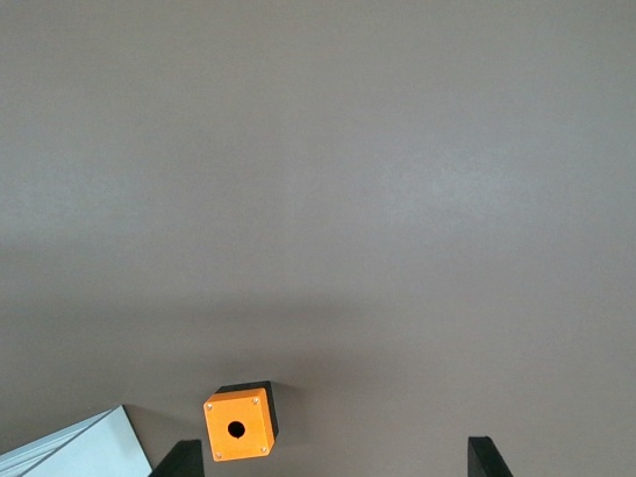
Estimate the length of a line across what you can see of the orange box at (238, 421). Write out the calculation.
Real span ≈ 8.7 cm
Endpoints: (207, 427), (276, 416)
Apparent span = √((276 − 207)² + (427 − 416)²) = 70 px
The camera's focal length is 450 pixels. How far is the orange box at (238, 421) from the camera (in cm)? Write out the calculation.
Distance = focal length × real span / apparent span = 450 × 8.7 / 70 = 55.9 cm
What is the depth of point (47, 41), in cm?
57.1
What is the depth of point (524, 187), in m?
0.580
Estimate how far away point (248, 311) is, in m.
0.606
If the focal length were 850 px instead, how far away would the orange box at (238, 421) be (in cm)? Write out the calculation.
Distance = focal length × real span / apparent span = 850 × 8.7 / 70 = 105.6 cm
